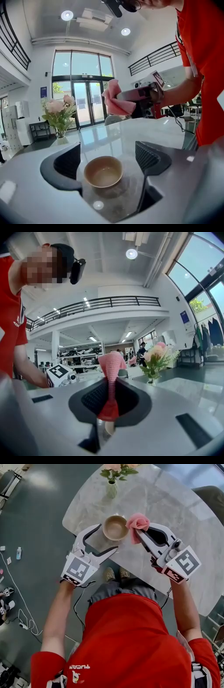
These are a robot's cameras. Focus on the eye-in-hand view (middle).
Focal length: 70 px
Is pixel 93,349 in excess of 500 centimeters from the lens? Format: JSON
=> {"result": false}
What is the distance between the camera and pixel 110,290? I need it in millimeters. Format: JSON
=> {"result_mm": 3118}
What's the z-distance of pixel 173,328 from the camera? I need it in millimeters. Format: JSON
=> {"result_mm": 2379}
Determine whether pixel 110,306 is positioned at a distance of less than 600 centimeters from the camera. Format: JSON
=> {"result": true}
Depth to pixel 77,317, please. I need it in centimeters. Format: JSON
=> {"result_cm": 232.7}
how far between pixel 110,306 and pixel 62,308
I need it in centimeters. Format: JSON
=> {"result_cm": 251.3}
